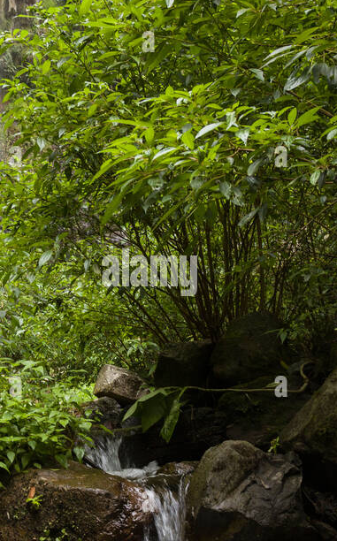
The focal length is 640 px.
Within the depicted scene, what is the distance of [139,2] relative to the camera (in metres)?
4.55

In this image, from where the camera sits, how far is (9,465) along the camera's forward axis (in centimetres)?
473

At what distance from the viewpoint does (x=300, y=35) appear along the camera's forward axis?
3451 mm

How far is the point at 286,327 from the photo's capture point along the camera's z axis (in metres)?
5.99

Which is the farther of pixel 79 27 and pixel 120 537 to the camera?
pixel 79 27

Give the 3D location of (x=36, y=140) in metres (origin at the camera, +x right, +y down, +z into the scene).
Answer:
(-1.07, -1.04, 5.26)

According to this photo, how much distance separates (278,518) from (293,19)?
10.7 ft

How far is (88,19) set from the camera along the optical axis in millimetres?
5213

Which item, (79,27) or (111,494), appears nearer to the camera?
(111,494)

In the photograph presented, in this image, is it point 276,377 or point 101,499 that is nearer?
point 101,499

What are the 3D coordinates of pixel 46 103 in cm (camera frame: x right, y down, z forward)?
(-99, -134, 528)

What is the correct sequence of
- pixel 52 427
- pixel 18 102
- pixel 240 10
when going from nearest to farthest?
1. pixel 240 10
2. pixel 52 427
3. pixel 18 102

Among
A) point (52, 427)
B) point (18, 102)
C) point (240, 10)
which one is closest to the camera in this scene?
point (240, 10)

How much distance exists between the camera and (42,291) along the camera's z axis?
303 inches

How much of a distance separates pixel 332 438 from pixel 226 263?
2.29m

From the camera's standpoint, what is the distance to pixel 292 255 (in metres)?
5.95

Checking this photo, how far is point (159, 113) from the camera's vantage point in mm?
4896

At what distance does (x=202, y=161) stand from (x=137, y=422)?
3.56 metres

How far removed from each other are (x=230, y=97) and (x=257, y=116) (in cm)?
43

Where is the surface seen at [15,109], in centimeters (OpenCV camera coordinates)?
(-136, -142, 578)

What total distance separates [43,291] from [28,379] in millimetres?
2532

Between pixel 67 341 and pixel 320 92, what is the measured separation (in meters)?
5.16

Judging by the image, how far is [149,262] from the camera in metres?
5.98
